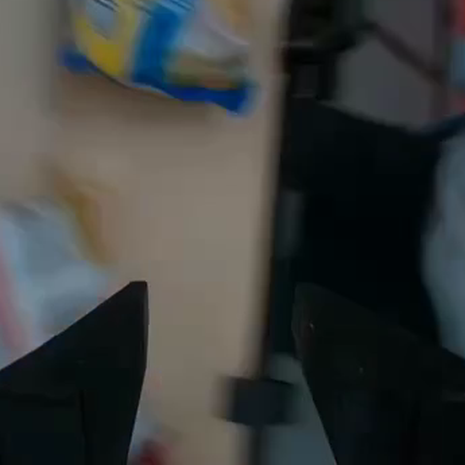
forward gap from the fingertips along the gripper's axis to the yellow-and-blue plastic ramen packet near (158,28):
0.152 meters.
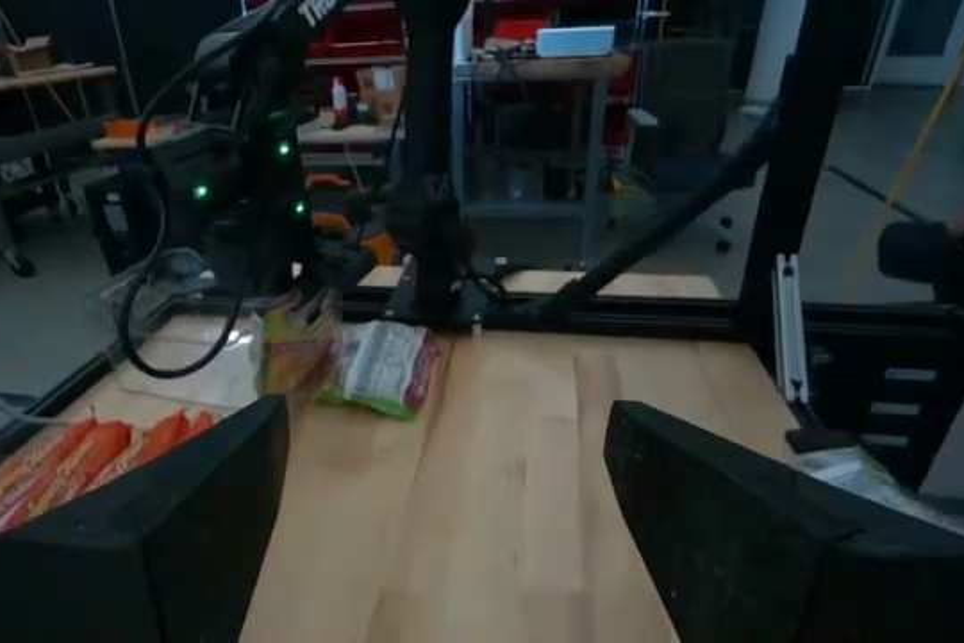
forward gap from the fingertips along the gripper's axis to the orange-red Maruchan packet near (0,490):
0.199 meters.
